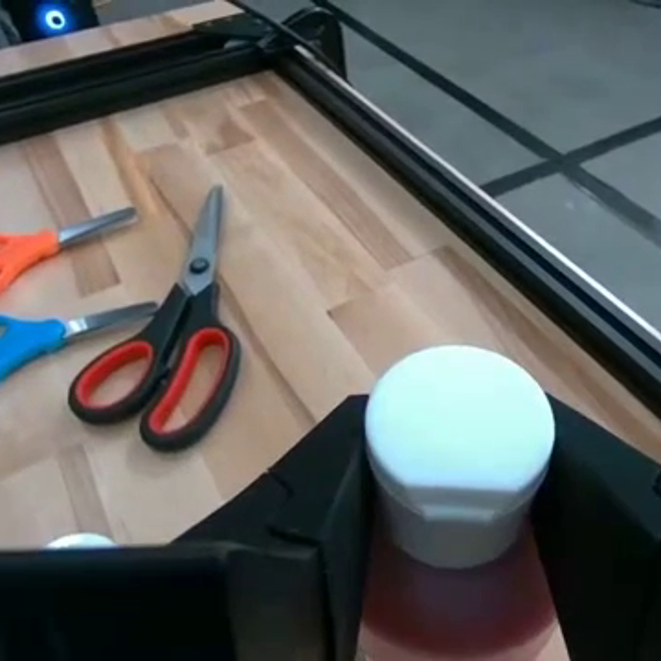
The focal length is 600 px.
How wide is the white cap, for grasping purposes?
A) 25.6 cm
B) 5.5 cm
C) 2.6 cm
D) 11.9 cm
C) 2.6 cm

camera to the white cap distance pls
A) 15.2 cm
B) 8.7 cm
B) 8.7 cm

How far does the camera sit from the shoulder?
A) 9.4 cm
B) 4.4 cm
A) 9.4 cm

